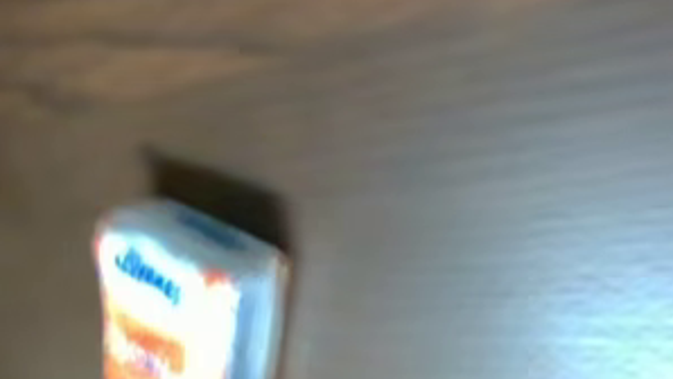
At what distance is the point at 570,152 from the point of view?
171mm

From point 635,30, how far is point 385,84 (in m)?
0.062

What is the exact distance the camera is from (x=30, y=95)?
26.0 centimetres

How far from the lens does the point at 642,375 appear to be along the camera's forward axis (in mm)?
178

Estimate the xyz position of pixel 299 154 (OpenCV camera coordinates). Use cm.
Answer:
(-1.0, -1.0, 21.1)

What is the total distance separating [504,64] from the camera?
0.569 ft

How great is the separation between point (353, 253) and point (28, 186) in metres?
0.136

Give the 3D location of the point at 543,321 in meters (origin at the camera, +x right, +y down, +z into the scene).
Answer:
(0.054, 0.035, 0.187)

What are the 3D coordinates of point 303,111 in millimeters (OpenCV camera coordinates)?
(-9, -21, 206)

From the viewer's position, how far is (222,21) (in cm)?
21.1

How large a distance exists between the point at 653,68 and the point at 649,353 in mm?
70

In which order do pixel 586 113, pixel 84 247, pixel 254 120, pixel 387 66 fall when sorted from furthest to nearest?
pixel 84 247
pixel 254 120
pixel 387 66
pixel 586 113

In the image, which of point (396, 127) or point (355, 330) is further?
point (355, 330)

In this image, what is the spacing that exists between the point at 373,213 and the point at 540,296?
0.167ft

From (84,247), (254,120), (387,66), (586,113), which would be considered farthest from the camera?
(84,247)

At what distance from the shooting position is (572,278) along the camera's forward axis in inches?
7.09

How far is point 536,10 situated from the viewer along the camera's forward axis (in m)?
0.166

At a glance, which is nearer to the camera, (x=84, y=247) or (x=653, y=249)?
(x=653, y=249)

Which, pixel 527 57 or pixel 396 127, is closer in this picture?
pixel 527 57

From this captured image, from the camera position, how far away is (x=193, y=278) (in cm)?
20.5

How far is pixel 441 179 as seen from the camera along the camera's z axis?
0.625ft

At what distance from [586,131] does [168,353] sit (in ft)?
0.441

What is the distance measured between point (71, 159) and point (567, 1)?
0.176 metres
